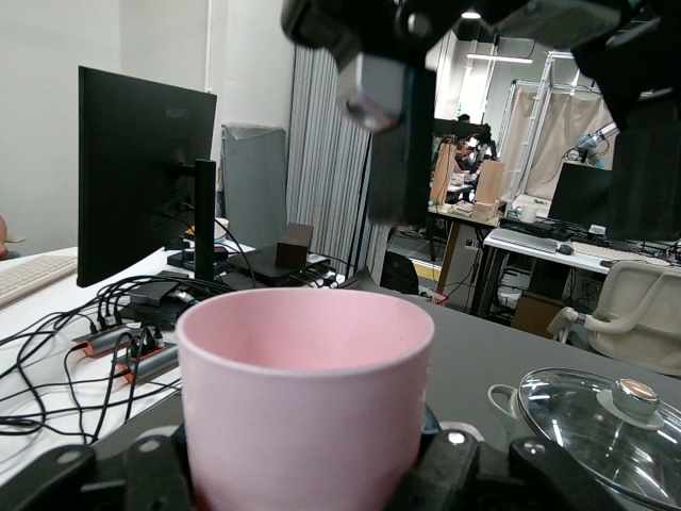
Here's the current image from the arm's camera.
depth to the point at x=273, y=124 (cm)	240.6
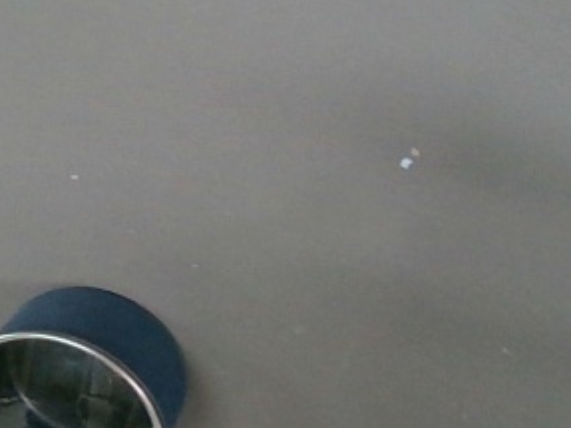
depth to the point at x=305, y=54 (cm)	51.5
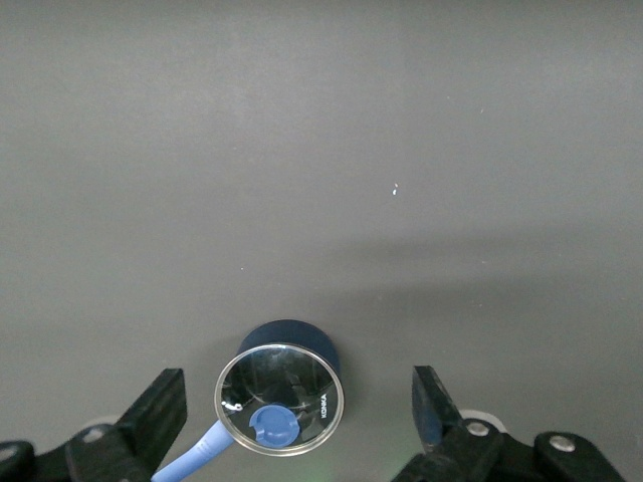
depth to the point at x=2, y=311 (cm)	58.1
